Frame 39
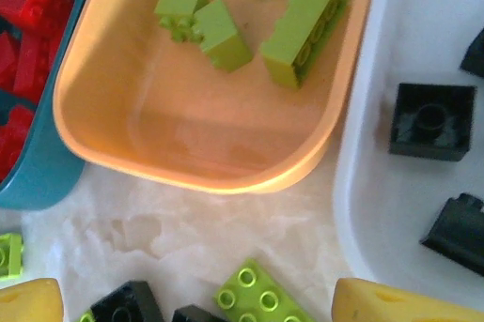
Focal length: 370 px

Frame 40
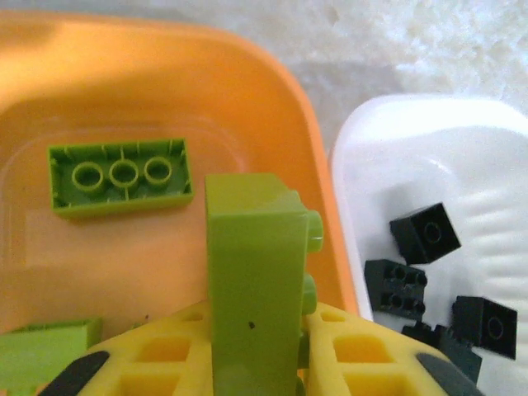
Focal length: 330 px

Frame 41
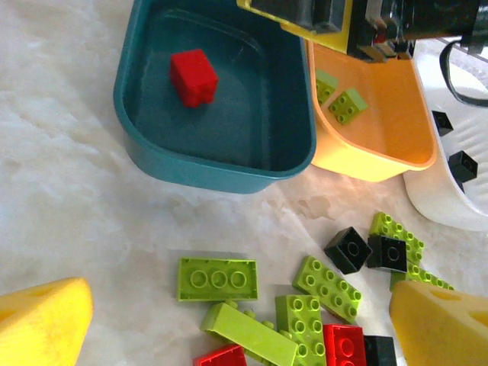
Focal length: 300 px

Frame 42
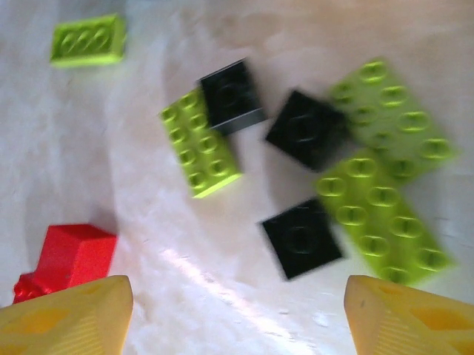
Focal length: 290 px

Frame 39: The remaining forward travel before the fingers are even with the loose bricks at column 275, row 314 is 64 mm.
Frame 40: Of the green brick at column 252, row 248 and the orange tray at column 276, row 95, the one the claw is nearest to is the green brick.
